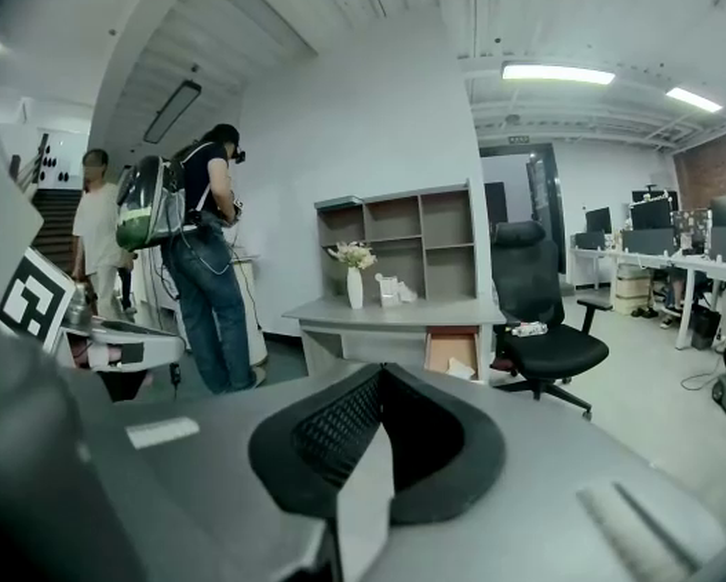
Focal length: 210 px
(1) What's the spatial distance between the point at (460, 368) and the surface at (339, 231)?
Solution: About 1.047 m, straight-line.
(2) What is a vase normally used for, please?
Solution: Holding flowers.
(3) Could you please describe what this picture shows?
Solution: It shows an office seen through a wide-angle camera, with a person wearing a large backpack, another person in light clothing, a grey desk with shelves and a vase of flowers, a black office chair, and a row of workstations.
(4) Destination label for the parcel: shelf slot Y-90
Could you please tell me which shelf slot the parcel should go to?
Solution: Shelf slot Y-90.
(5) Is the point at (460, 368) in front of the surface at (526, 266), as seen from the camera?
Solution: yes
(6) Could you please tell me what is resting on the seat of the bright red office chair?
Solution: The office chair is actually black, not red, and a small, mostly white item is on its seat.
